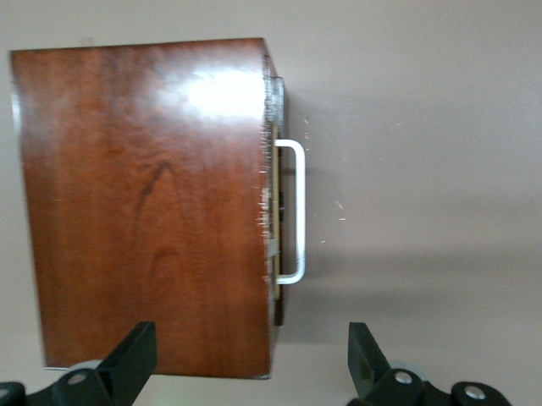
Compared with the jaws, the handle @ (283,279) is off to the right.
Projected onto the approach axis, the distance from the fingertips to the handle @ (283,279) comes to 8in.
